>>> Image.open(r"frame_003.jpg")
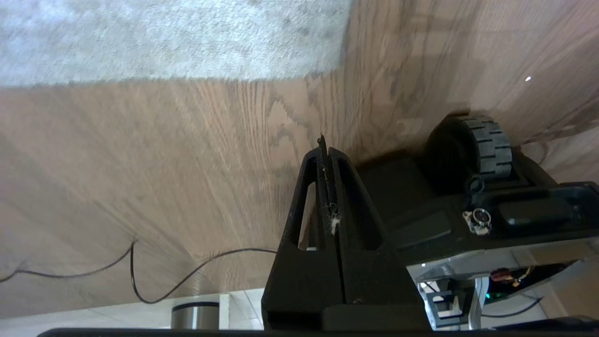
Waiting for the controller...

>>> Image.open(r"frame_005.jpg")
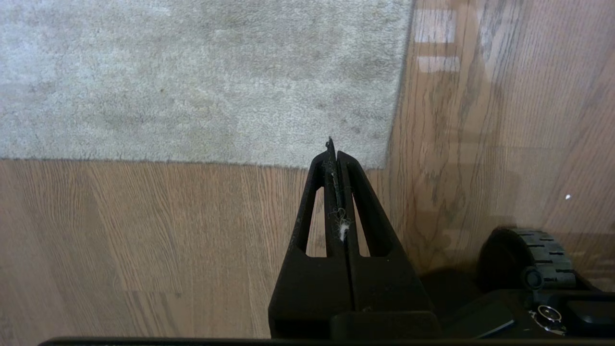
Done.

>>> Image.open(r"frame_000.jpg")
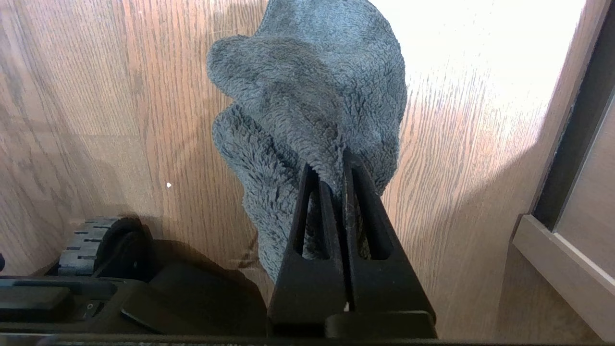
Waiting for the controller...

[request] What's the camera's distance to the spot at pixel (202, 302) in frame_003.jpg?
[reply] Roughly 1.159 meters
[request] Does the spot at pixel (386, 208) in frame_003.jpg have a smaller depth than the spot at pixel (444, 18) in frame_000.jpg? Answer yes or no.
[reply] No
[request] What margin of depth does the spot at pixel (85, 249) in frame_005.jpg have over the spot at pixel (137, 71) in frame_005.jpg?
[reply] Roughly 0.154 meters
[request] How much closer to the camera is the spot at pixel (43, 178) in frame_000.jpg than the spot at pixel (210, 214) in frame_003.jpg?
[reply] 0.195 meters
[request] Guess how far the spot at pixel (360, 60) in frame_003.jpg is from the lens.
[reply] Roughly 0.412 meters
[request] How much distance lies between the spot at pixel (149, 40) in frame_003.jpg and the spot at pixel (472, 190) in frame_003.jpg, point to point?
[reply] Roughly 0.436 meters
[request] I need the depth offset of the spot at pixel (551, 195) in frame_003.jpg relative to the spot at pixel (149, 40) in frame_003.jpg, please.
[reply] Roughly 0.065 meters
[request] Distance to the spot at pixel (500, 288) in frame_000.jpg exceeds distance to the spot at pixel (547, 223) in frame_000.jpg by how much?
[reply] Roughly 0.115 meters
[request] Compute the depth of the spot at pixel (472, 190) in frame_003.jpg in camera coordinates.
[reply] Roughly 0.397 meters
